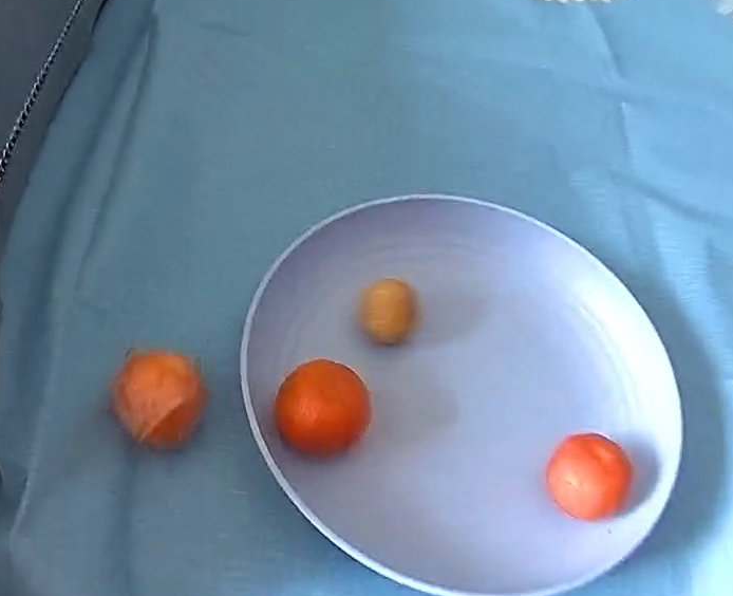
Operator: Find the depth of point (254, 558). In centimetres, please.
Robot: Its depth is about 28.8 centimetres.
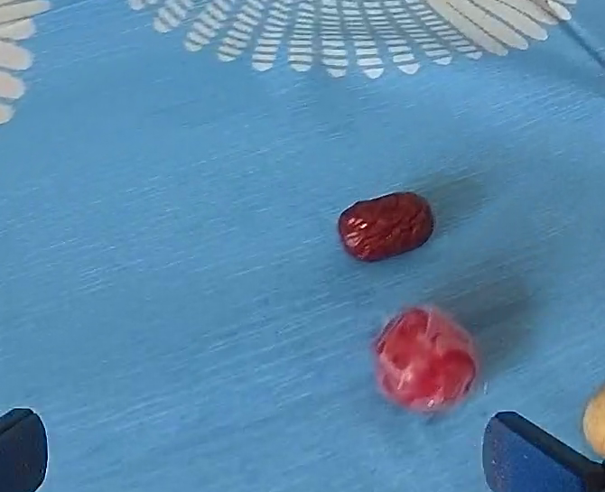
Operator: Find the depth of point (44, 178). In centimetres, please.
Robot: Its depth is about 24.4 centimetres.
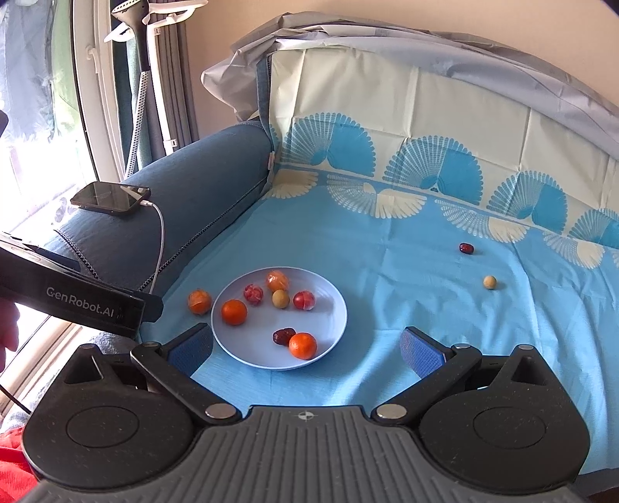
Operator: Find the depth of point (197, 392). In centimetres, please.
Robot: Its depth is about 6.4 centimetres.
